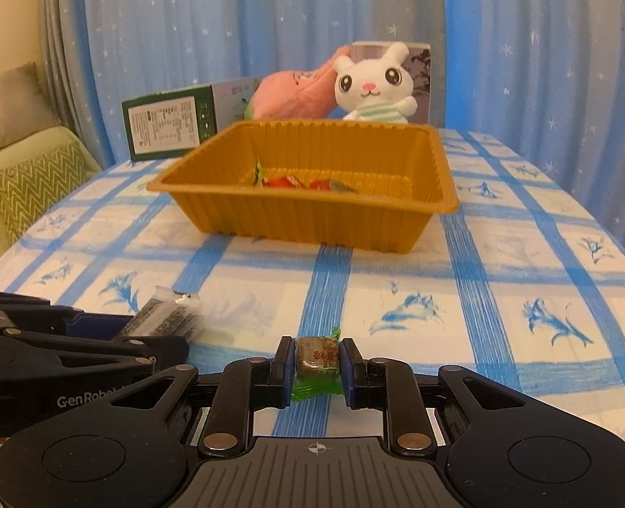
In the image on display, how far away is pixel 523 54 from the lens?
1.747 ft

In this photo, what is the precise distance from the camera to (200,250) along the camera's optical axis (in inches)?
12.14

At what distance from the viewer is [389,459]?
5.0 cm

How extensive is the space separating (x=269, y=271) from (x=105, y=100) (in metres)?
1.335

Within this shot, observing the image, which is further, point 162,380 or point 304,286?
point 304,286

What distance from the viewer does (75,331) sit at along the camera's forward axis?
15.4cm

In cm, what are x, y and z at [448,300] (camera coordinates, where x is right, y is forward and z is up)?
(10.4, 23.5, -3.5)

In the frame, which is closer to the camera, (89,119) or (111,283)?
(111,283)

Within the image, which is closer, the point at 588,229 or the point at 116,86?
the point at 588,229

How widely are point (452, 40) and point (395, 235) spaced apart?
65.2 cm

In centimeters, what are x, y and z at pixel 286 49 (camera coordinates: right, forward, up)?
(-7.0, 75.7, 54.3)

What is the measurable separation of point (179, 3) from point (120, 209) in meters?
0.806

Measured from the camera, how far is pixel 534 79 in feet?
1.779

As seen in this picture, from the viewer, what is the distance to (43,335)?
9.6 cm

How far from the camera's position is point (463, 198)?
37.1 centimetres

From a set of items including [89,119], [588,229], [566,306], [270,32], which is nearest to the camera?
[566,306]

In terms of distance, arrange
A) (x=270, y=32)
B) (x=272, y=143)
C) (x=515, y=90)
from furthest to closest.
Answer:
(x=270, y=32)
(x=515, y=90)
(x=272, y=143)

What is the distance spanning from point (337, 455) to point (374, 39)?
792 millimetres

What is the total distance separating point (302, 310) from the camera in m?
0.237

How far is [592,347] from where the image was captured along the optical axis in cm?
17.5

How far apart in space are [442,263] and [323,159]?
23.0cm

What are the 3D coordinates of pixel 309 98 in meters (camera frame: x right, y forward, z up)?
(-0.006, 0.558, 0.283)

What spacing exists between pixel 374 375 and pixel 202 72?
1.026 metres
